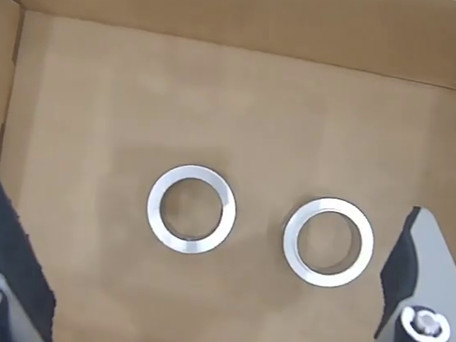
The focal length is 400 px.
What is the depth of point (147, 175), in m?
0.237
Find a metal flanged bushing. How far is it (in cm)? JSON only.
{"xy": [188, 171], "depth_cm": 22.0}
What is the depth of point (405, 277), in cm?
9.7
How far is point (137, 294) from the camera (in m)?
0.239
